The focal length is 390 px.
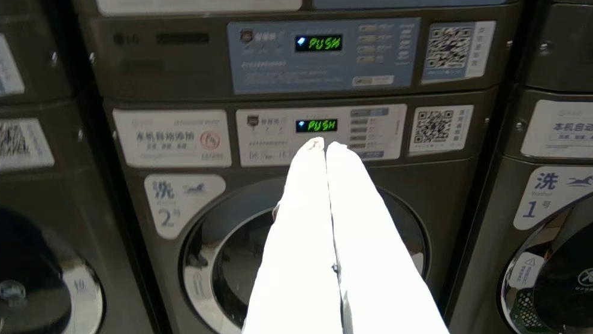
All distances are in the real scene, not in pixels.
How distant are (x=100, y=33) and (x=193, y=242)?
41.7 centimetres

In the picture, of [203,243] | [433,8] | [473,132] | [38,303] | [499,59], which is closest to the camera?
[433,8]

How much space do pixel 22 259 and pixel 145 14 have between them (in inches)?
23.56

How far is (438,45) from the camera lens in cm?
60.8

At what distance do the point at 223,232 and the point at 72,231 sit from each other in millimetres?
302

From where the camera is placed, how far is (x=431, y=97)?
2.136ft

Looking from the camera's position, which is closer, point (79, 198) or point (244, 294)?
point (79, 198)

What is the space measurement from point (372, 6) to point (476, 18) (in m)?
0.16

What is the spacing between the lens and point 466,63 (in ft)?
2.06

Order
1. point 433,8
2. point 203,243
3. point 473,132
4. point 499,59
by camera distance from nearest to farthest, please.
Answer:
point 433,8, point 499,59, point 473,132, point 203,243

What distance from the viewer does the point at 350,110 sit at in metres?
0.65

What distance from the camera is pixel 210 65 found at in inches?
23.34

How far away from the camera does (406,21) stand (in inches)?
22.78

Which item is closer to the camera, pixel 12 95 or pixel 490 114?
pixel 12 95

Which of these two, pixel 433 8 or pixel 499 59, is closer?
pixel 433 8

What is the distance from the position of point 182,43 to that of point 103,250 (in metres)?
0.49

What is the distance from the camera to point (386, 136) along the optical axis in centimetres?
67.8

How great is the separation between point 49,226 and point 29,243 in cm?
7.1

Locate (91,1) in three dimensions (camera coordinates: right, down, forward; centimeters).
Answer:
(-28.5, -23.1, 54.6)

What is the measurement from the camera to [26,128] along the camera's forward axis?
0.65 meters

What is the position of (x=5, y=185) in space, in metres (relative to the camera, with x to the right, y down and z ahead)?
(-0.527, 0.034, 0.694)

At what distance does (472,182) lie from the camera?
2.673ft

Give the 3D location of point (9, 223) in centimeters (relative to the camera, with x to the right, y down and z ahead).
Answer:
(-56.0, 11.0, 74.4)
